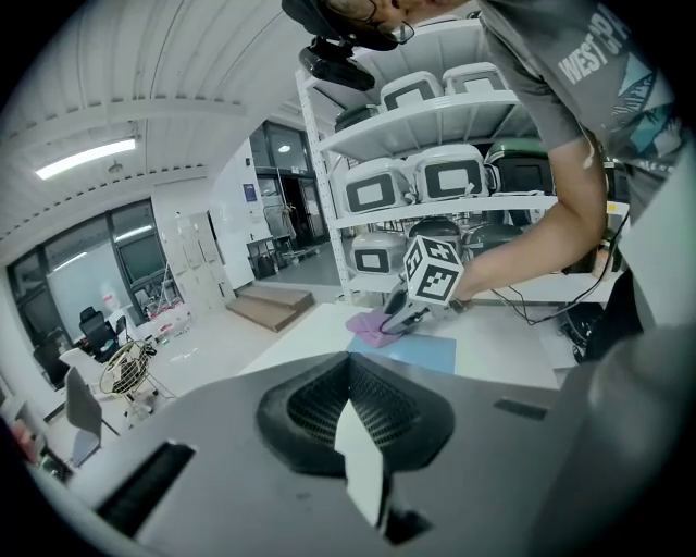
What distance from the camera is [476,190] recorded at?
53.2 centimetres

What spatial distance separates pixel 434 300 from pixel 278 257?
3.875m

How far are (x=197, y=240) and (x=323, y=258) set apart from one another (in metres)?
2.616

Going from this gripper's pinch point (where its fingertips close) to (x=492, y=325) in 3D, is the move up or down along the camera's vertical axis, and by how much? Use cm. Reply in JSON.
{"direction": "down", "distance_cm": 5.7}

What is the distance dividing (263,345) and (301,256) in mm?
3001

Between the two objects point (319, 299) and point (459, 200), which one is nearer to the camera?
point (459, 200)

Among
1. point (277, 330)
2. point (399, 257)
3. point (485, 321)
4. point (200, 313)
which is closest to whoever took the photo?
point (485, 321)

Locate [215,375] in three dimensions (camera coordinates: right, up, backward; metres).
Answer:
(-1.354, -1.029, -1.256)

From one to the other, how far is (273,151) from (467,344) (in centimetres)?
614.9

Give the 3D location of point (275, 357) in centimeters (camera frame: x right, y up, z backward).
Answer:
(-17.1, -19.4, -34.7)

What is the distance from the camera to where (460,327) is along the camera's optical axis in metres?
0.313

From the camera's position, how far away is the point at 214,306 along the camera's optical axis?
2.602 meters

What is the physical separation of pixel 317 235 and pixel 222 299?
3.969 meters

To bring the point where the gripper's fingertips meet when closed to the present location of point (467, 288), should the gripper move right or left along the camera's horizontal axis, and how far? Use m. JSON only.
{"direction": "right", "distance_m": 0.187}

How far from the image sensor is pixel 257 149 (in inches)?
145.90

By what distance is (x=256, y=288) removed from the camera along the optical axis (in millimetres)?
2891

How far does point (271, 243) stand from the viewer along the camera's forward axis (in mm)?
3835

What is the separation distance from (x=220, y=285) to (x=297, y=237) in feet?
9.628

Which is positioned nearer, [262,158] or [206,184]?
[206,184]

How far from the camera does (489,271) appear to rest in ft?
0.700

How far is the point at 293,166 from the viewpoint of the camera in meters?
4.852

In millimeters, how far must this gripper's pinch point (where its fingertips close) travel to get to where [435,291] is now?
163

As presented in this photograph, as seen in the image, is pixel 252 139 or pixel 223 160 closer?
pixel 223 160

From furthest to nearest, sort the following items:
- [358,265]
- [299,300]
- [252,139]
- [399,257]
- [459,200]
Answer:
1. [252,139]
2. [299,300]
3. [358,265]
4. [399,257]
5. [459,200]

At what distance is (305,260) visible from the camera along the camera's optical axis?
401.1cm

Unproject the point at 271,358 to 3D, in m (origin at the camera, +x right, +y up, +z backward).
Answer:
(-0.182, -0.197, -0.346)

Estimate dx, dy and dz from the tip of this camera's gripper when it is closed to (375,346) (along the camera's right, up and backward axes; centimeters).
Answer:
(4.8, -8.9, -20.3)
